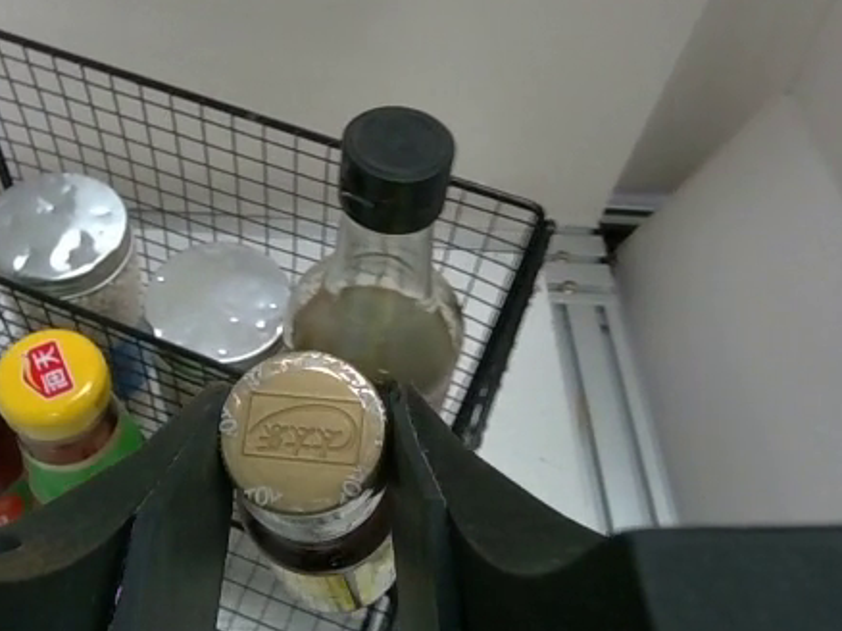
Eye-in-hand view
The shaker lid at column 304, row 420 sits 12.5 cm from the camera.
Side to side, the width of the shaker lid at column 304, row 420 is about 2.7 cm.
